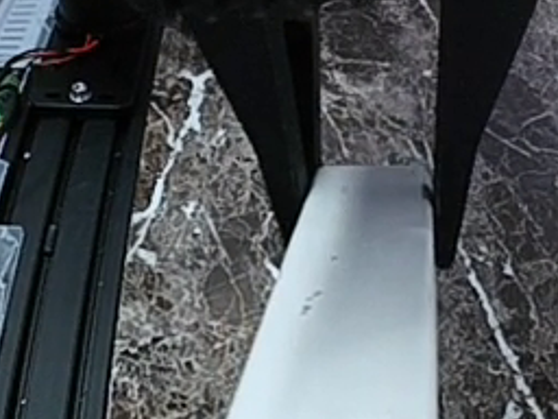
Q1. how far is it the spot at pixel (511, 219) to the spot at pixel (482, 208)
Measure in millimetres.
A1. 19 millimetres

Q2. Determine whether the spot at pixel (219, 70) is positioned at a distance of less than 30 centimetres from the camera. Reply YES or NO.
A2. YES

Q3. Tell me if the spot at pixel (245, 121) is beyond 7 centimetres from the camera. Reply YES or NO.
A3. YES

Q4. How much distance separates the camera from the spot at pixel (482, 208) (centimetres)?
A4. 45.3 centimetres

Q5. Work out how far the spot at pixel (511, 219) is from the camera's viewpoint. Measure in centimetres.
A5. 45.1 centimetres

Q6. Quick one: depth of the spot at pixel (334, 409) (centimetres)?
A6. 9.9 centimetres

